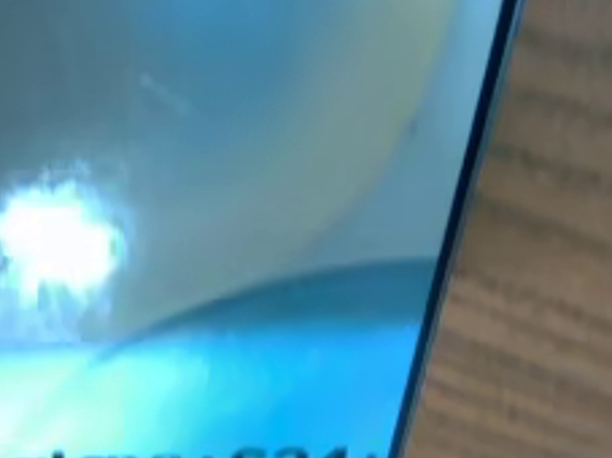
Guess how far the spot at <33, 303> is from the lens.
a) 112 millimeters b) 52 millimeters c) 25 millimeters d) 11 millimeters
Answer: a
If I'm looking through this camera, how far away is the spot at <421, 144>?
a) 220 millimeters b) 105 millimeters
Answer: b
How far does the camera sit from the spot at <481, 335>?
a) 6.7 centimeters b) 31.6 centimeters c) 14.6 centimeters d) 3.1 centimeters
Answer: c
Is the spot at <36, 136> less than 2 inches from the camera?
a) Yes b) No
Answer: b
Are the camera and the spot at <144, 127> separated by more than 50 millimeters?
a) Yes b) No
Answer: a
